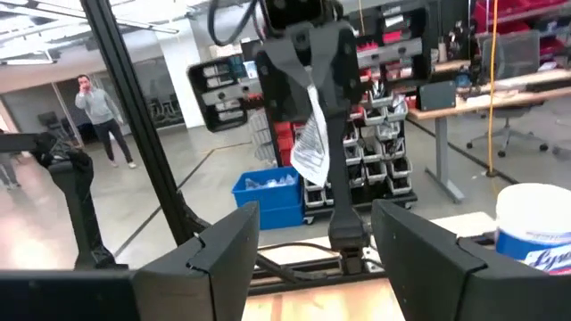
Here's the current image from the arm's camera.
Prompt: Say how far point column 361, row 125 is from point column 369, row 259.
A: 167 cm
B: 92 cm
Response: A

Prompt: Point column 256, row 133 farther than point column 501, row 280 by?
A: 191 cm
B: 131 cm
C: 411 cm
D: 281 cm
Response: D

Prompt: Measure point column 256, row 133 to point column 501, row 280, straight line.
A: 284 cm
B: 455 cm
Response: A

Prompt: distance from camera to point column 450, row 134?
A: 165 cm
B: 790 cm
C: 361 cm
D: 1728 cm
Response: C

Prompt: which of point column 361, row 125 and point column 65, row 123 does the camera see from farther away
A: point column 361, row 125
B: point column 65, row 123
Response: B

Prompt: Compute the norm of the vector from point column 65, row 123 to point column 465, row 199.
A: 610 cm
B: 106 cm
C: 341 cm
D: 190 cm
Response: A

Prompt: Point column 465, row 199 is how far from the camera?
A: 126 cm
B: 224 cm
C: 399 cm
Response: B

